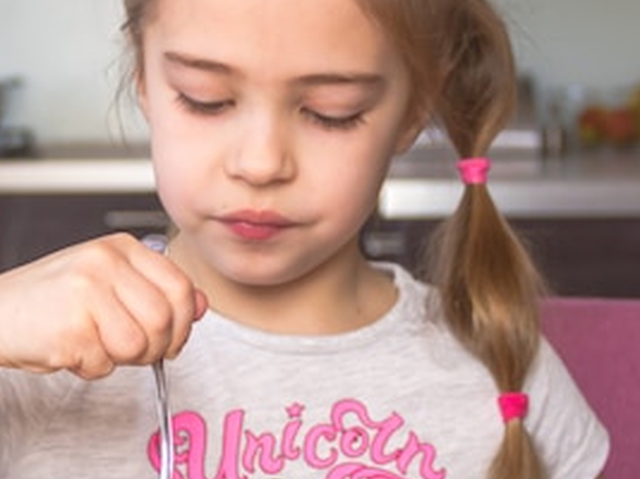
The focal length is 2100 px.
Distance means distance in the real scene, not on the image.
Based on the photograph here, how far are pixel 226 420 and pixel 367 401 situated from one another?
10 cm

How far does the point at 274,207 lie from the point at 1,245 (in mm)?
1963

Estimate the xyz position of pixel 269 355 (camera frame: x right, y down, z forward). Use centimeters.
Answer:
(-3, 8, 139)

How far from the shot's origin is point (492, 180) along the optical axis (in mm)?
3036

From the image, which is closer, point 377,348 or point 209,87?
point 209,87

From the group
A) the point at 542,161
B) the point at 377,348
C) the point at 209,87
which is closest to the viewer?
the point at 209,87

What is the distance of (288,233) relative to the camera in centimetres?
124

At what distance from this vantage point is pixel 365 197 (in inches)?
50.1

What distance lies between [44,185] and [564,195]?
764 millimetres

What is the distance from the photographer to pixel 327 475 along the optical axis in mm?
1352

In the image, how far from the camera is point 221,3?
124cm

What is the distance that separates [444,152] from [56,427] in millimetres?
1973

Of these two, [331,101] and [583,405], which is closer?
[331,101]

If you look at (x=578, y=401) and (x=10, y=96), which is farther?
(x=10, y=96)

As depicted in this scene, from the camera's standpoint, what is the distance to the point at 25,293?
40.2 inches

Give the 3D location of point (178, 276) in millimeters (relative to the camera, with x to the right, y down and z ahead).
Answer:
(-66, 17, 977)

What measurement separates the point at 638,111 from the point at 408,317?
2.24 metres

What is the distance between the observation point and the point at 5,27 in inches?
145

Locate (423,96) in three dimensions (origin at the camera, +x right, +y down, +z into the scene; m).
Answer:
(0.07, -0.09, 1.38)

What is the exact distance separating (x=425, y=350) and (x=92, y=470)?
0.83ft

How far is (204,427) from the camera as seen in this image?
4.46 ft

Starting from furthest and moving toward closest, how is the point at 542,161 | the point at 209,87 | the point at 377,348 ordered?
the point at 542,161 > the point at 377,348 > the point at 209,87

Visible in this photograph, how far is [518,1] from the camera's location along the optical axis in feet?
11.7
